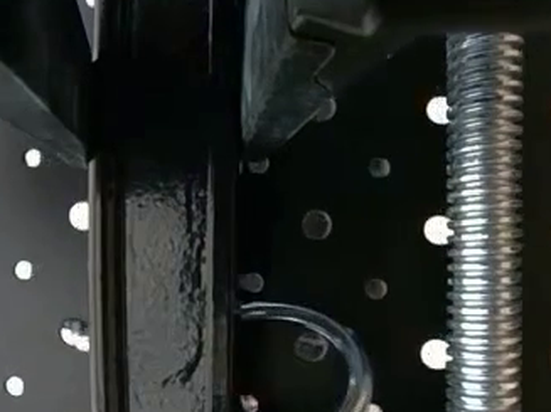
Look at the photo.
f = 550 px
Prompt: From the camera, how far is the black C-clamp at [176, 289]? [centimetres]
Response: ~9.5 centimeters.

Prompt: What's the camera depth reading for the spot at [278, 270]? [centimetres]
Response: ~12.1 centimeters.

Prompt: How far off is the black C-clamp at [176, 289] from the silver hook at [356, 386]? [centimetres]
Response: ~3.7 centimeters.

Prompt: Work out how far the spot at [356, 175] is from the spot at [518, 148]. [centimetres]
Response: ~3.4 centimeters.

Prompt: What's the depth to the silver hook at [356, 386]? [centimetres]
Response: ~9.9 centimeters.

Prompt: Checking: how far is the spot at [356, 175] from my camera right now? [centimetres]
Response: ~12.3 centimeters.

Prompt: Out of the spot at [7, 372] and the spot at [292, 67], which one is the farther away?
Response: The spot at [7, 372].

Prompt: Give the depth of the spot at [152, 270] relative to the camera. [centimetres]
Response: ~9.6 centimeters.

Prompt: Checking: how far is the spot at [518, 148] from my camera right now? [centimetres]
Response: ~9.9 centimeters.

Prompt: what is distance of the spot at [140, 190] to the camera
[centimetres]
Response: ~9.5 centimeters.

